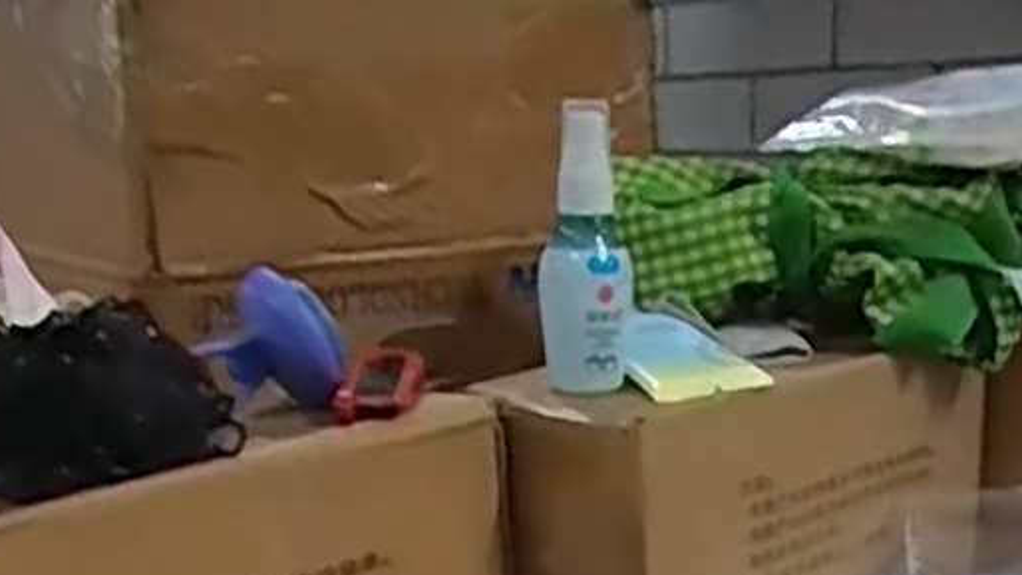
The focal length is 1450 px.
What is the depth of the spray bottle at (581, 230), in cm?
60.8
